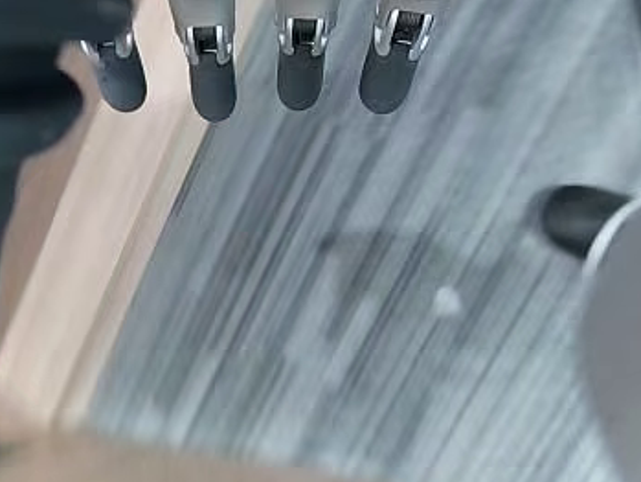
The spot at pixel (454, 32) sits 65.7 centimetres from the camera.
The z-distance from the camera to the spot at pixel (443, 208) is 64.9 centimetres.
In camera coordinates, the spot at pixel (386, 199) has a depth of 66.4 centimetres.
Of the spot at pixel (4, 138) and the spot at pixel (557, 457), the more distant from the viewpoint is the spot at pixel (557, 457).
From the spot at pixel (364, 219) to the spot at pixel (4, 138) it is 62.1 centimetres.
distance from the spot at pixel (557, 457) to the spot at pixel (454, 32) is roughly 43.2 centimetres
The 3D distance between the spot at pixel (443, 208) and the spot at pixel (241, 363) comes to 28.6 centimetres.
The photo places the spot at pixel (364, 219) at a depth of 66.8 centimetres.
